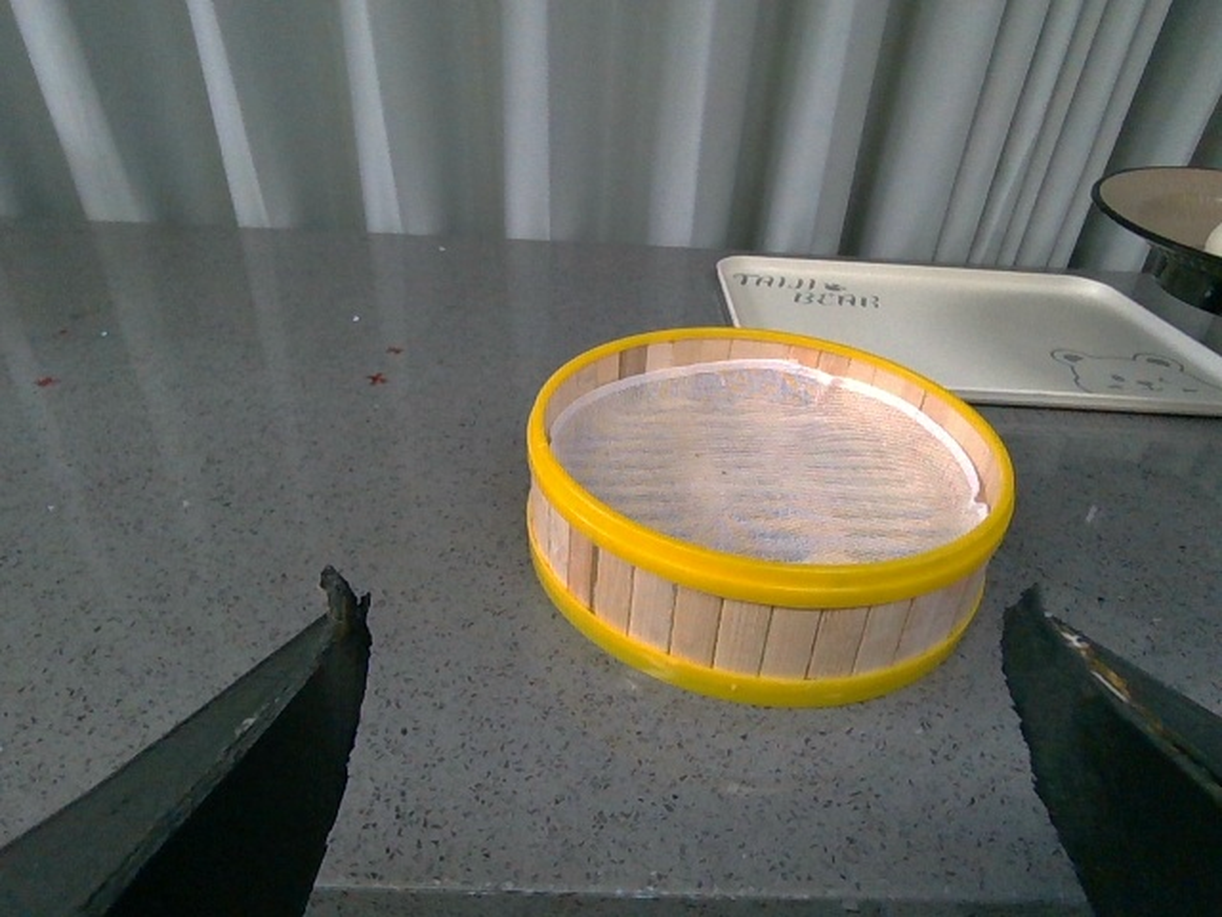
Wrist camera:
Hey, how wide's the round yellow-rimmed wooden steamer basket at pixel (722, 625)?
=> 20.2 centimetres
